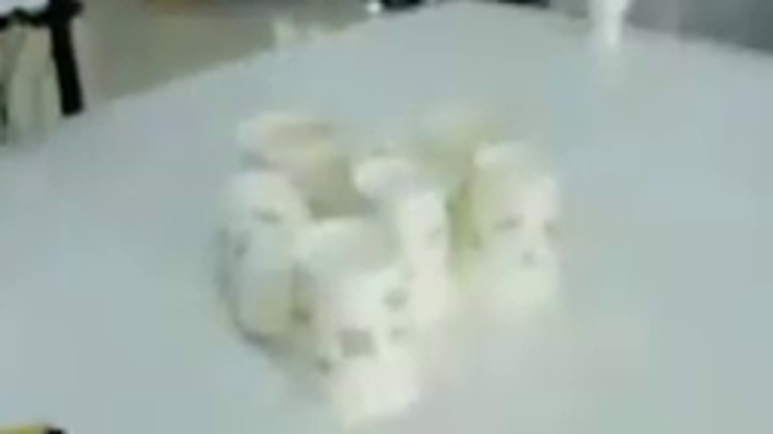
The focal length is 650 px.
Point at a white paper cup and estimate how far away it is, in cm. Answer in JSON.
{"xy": [352, 282], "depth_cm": 28.7}
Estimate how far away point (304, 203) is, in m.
0.401
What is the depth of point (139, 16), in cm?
460.9
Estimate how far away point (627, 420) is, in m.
0.305
